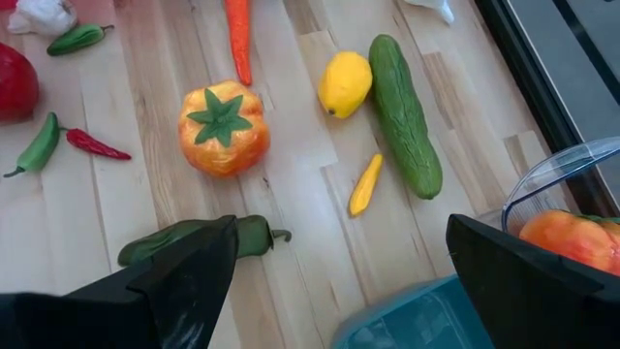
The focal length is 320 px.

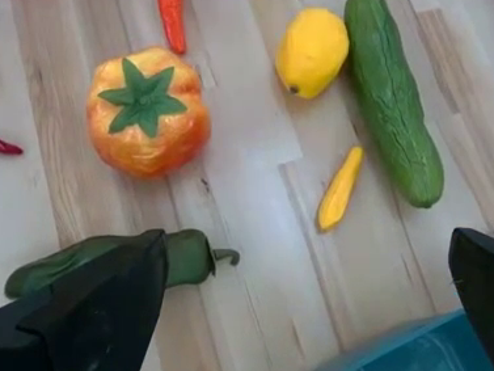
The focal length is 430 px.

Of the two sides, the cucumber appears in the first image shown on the right.
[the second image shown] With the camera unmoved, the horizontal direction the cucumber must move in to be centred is left.
